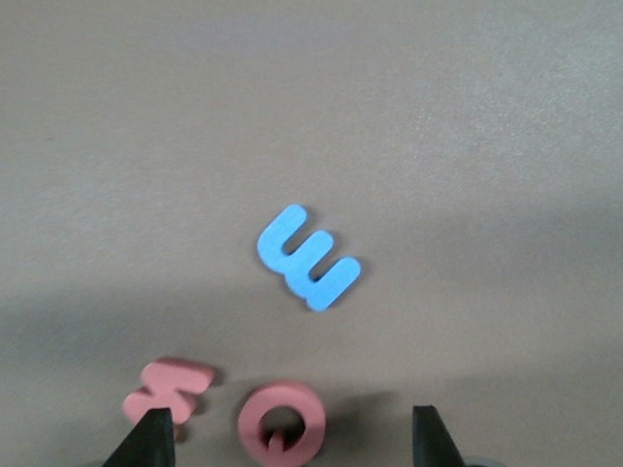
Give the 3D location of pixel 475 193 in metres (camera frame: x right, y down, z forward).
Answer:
(0.062, -0.015, 0.172)

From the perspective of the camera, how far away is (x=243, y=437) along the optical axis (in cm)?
17.1

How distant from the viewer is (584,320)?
17.0 centimetres

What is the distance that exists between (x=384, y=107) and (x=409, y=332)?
0.282ft

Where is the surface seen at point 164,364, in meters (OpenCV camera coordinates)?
(-0.056, 0.049, 0.172)

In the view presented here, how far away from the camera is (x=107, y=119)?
0.179 metres

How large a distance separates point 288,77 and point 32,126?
0.101 meters

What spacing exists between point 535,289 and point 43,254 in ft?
0.628

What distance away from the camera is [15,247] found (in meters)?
0.181

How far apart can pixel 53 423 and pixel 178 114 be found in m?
0.133

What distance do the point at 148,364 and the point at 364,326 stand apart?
83mm

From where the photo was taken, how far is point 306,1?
17.4 centimetres

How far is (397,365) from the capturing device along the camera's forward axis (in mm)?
174

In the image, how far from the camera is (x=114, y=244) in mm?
179

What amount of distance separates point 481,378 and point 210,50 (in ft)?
0.533

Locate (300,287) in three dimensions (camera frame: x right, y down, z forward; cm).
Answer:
(-0.4, 2.0, 16.8)

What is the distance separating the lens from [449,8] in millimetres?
171

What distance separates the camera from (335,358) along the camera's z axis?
0.576 feet
